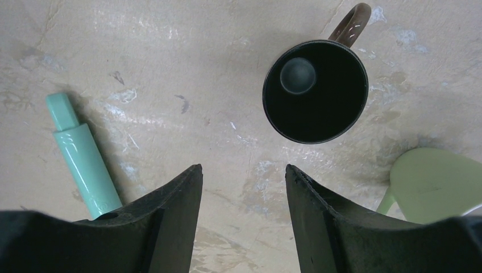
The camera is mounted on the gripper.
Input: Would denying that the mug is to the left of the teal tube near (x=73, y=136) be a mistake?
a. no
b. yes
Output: a
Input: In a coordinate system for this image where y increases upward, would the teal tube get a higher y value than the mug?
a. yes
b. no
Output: b
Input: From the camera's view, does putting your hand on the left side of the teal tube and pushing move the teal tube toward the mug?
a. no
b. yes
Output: b
